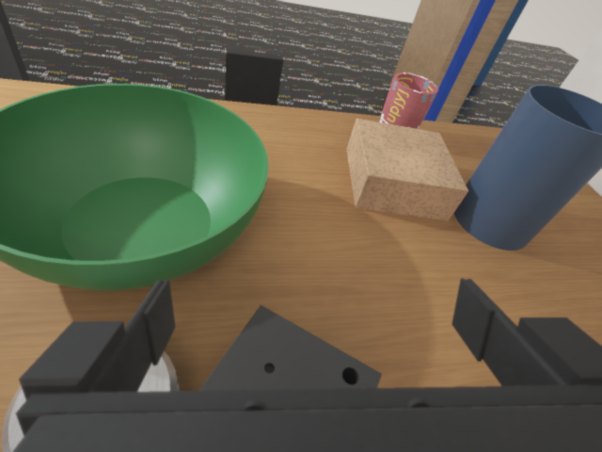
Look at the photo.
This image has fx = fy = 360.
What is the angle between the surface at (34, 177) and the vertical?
37°
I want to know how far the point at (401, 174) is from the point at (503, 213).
11.2 cm
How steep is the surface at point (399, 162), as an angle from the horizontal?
0°
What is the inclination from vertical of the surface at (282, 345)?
90°
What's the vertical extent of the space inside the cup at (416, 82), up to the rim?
7.7 cm
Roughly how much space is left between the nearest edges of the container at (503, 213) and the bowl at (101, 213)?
23.4 cm
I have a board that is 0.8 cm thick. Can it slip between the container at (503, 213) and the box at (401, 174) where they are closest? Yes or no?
Yes
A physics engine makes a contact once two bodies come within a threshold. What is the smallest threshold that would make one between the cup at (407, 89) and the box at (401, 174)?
2.9 cm
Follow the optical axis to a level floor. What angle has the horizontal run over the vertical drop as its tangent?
45°
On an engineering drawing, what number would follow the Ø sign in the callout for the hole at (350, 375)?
1.0 cm
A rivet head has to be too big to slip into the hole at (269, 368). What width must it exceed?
0.6 cm
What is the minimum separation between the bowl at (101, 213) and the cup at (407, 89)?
23.5 cm
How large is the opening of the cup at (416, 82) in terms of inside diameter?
5.2 cm
